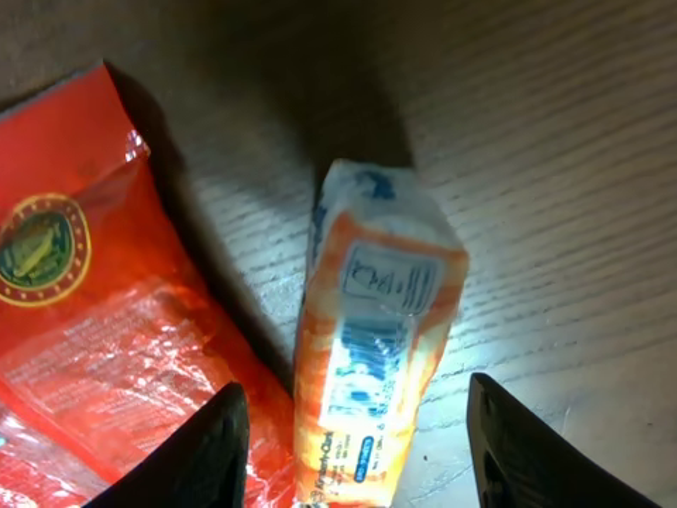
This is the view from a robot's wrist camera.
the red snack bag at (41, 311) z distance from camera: 11.3 centimetres
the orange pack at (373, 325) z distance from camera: 8.9 centimetres
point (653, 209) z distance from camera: 13.6 centimetres
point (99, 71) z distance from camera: 11.6 centimetres
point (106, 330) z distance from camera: 11.6 centimetres
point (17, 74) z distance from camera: 11.8 centimetres
